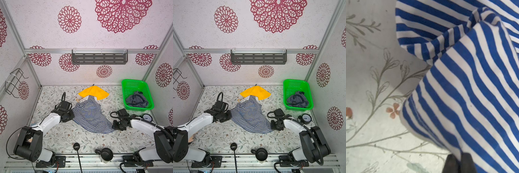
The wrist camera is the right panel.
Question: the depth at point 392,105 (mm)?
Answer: 150

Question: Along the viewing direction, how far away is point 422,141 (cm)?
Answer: 16.3

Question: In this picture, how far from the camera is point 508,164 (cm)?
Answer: 12.1

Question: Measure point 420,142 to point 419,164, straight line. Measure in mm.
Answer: 19

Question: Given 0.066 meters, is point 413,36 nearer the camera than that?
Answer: no

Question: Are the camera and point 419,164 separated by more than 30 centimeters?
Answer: no

